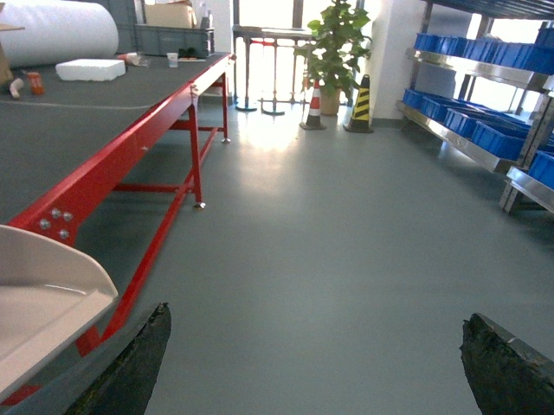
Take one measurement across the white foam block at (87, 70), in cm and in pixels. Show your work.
Actual size ≈ 35.9 cm
Edges: (55, 70), (125, 70)
Apparent size = 125 - 55 = 70 px
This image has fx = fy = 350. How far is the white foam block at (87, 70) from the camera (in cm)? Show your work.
Distance = focal length × actual size / apparent size = 350 × 35.9 / 70 = 179.5 cm
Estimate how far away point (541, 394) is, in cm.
7.0
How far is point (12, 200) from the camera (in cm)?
72.2
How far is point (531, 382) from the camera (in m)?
0.07
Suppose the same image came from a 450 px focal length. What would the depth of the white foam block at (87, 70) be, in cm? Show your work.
Distance = focal length × actual size / apparent size = 450 × 35.9 / 70 = 230.8 cm
